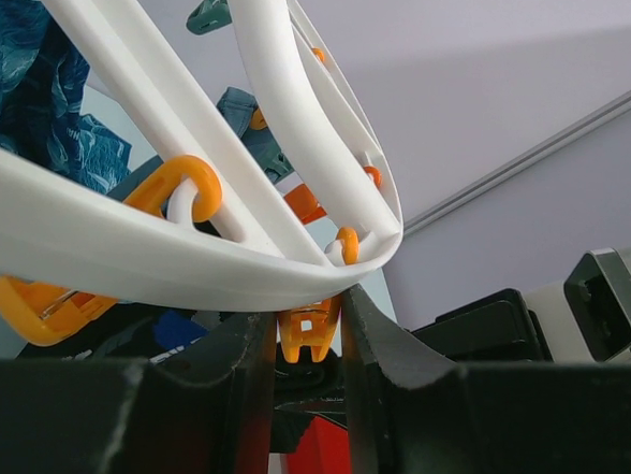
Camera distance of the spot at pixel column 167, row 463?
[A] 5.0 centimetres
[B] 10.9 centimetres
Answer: [A]
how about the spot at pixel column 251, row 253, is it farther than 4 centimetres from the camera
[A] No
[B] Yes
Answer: [B]
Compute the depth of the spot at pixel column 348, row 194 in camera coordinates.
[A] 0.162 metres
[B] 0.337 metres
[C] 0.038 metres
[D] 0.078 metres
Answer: [A]
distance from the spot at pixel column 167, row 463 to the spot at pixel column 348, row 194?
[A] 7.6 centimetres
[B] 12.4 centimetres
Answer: [B]
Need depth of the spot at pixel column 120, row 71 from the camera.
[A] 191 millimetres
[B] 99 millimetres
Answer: [B]
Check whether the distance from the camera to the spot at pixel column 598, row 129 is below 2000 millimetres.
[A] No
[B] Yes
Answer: [B]
